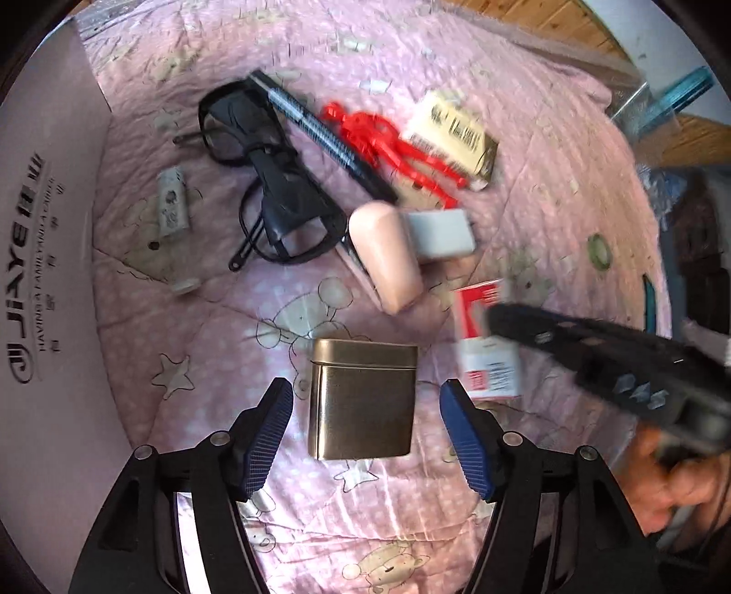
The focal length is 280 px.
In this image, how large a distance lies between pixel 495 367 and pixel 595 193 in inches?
14.24

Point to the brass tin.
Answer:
(362, 397)

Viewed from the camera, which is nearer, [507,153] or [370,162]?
[370,162]

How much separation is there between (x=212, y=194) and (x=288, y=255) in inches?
2.59

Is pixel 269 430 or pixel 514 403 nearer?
pixel 269 430

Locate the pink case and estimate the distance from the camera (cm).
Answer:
(389, 255), 13.3 cm

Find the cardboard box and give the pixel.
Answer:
[50,255]

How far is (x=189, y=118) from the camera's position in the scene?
0.448 feet

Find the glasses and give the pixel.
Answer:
(265, 182)

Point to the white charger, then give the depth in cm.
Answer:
(441, 230), 16.3 cm

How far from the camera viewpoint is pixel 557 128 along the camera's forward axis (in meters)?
0.282

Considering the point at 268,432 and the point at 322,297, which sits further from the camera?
the point at 322,297

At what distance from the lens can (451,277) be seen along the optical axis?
0.182 m

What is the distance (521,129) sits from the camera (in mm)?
243

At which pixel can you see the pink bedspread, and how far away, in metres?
[228, 320], 0.137 metres

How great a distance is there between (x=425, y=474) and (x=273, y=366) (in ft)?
0.394

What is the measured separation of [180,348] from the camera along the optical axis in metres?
0.127

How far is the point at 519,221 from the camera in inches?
8.35

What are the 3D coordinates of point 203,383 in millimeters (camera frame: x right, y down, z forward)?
(-87, 39, 129)

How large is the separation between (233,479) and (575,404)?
0.298 m

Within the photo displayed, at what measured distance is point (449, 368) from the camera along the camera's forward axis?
0.174 m

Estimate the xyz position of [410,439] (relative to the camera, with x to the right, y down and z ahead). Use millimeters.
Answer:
(19, 56, 110)

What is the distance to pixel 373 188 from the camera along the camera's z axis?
0.542 feet
